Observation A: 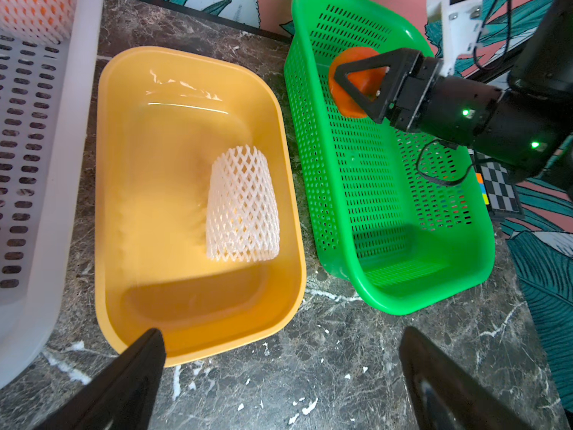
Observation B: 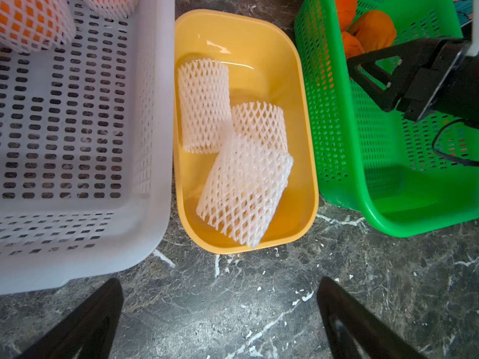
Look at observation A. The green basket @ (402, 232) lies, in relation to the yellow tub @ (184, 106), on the right side of it in the image.
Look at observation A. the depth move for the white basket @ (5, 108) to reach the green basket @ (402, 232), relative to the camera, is farther
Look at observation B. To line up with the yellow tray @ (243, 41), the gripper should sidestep right.
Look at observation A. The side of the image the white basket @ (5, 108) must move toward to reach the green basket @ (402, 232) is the right.
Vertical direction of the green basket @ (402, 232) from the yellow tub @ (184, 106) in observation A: down
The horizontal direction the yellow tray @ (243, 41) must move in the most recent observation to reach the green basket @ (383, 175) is right.
